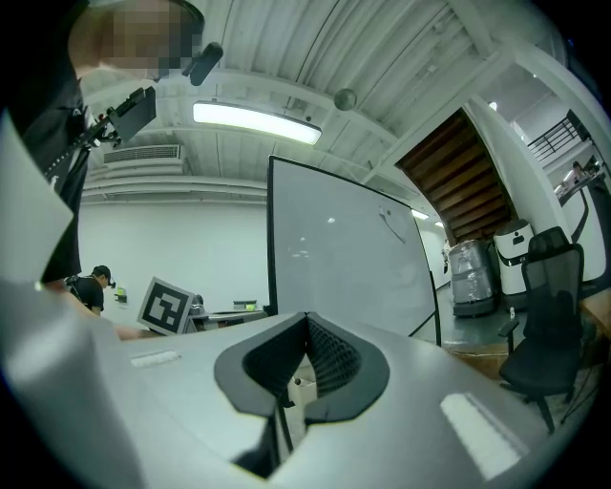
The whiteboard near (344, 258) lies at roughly 0.6 m from the camera.
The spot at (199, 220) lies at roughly 1.9 m from the camera.
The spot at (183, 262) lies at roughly 1.6 m from the camera.
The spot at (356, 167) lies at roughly 2.2 m from the camera.
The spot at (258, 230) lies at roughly 2.2 m from the camera.
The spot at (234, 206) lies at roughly 2.2 m from the camera.
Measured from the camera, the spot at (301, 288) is 0.5 m away.
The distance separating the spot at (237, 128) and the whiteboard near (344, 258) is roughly 1.7 m.
